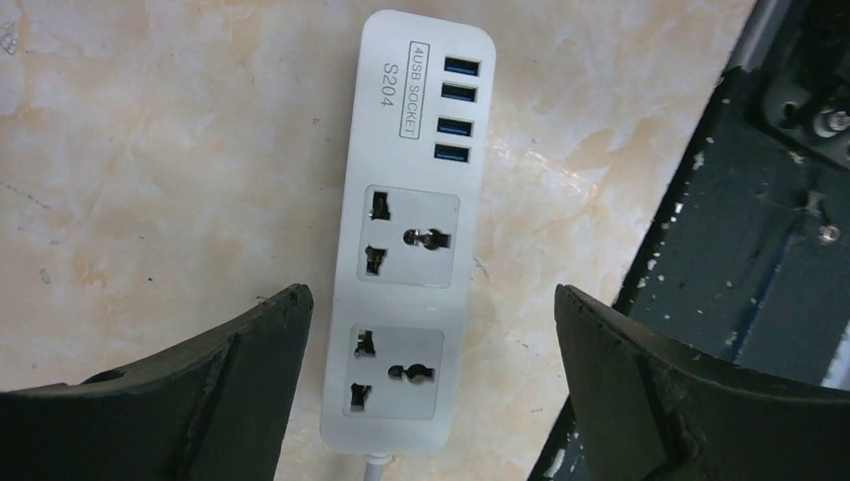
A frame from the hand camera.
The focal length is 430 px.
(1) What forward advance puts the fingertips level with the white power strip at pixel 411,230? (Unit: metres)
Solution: The white power strip at pixel 411,230: 0.021 metres.
